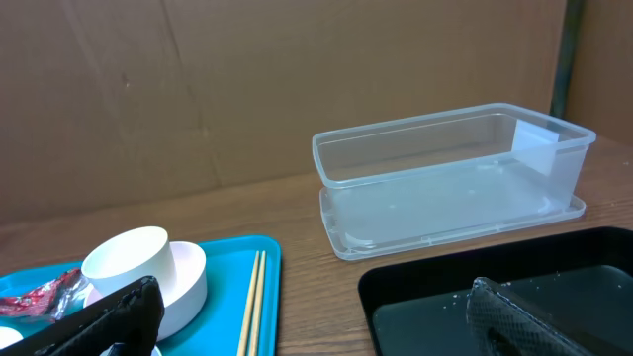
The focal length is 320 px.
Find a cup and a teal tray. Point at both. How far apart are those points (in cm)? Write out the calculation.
Cup: pixel (139, 242), depth ≈ 33.5 cm
Teal tray: pixel (210, 336), depth ≈ 31.5 cm
Difference across the image ≈ 12.0 cm
Depth difference = 33.5 − 31.5 = 2.0 cm
Total distance = √(difference across the image² + depth difference²) = √(12.0² + 2.0²) = 12.2 cm
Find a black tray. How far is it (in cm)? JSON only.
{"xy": [568, 270], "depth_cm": 32.1}
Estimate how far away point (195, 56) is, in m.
0.539
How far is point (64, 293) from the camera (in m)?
0.362
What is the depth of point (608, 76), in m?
0.549
